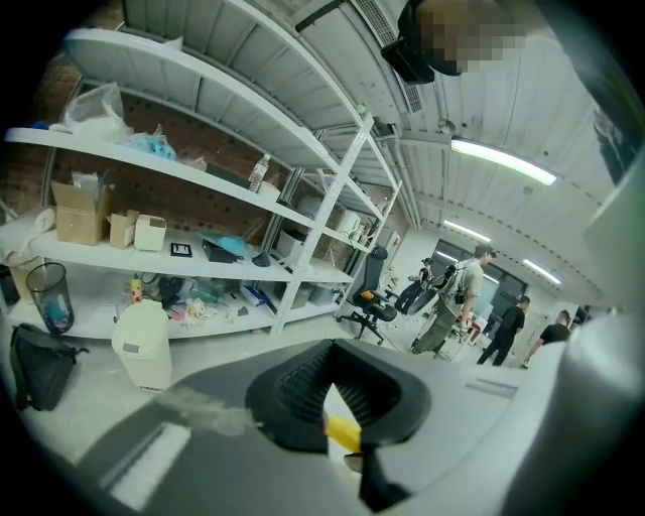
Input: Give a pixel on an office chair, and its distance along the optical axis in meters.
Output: <370, 297>, 1.6 metres
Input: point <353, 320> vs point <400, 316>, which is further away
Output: Point <400, 316>
